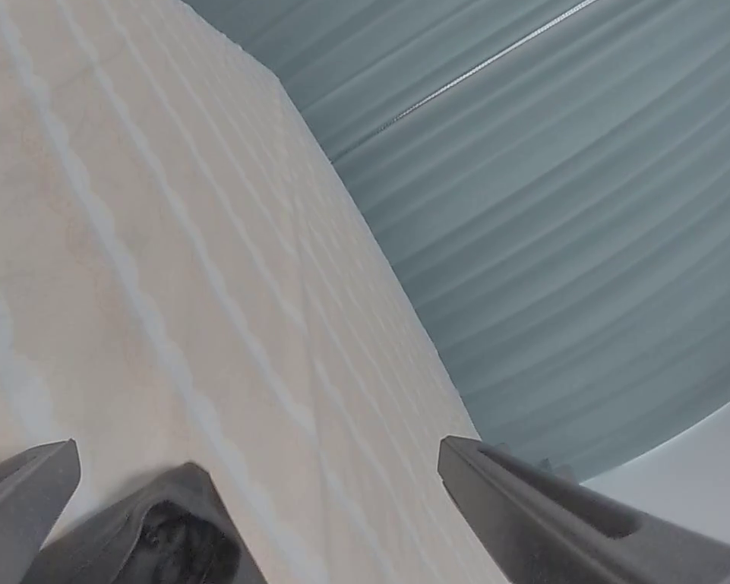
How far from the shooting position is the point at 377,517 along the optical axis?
30.7 cm

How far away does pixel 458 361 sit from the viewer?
4.771ft

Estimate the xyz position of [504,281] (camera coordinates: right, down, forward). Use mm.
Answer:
(483, -32, 1375)

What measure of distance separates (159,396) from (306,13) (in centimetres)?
147.8

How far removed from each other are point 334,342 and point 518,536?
33.4 cm

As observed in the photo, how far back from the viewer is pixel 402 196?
1.330 m

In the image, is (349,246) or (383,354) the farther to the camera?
(349,246)

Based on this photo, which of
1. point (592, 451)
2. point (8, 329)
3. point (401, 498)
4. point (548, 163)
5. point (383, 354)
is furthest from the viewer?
point (592, 451)

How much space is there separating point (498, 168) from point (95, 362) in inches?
53.35

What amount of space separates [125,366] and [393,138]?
4.207 ft

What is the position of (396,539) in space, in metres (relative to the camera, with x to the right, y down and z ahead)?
(0.037, 0.215, 0.322)

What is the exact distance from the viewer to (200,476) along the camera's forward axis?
15.2cm

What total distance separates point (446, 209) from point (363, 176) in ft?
0.986

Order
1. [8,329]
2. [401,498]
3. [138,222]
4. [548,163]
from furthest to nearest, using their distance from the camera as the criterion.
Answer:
1. [548,163]
2. [401,498]
3. [138,222]
4. [8,329]

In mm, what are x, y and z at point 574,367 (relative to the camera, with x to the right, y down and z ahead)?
(793, 283, 1454)

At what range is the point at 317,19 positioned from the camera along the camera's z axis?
3.953ft

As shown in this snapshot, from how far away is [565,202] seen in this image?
1297 mm

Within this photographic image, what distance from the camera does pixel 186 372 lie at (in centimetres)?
18.4

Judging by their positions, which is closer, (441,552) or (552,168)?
(441,552)

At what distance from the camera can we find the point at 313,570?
0.204 metres

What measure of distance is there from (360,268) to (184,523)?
0.574m

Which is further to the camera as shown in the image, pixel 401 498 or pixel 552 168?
pixel 552 168

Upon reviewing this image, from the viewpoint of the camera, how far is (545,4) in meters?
1.143
